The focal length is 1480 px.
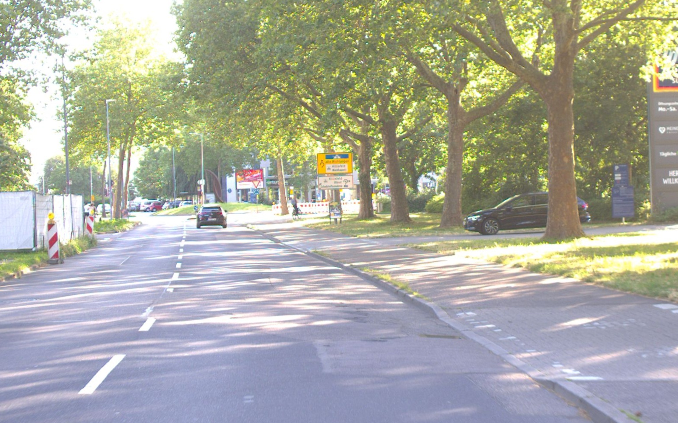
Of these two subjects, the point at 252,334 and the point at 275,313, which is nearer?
the point at 252,334

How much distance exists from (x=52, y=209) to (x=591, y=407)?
120ft

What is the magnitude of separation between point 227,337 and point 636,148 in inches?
1827

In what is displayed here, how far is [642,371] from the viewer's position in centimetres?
1374

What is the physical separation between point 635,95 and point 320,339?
158 ft

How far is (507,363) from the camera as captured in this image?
15151 mm

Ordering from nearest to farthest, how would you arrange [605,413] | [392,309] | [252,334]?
[605,413] < [252,334] < [392,309]

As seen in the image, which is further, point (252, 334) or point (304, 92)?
point (304, 92)

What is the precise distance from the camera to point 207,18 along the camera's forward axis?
6985cm

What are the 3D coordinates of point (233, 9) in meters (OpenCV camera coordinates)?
(-4.90, -9.33, 68.70)

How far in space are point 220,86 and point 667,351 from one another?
198ft

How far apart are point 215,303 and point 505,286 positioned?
5527 millimetres

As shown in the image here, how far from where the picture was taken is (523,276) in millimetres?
28832

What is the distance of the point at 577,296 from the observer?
907 inches

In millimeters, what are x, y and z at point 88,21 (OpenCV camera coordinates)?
(-9730, -7340, 57409)

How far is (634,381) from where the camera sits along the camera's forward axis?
13.0 metres

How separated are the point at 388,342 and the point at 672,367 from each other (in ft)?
13.3

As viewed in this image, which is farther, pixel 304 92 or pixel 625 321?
pixel 304 92

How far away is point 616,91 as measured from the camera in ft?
207

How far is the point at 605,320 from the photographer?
18945 millimetres

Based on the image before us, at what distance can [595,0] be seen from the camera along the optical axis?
40.4 meters

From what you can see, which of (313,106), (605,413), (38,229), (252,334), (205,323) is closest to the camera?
(605,413)

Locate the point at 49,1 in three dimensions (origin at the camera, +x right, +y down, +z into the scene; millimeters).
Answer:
(-10878, -7840, 55630)
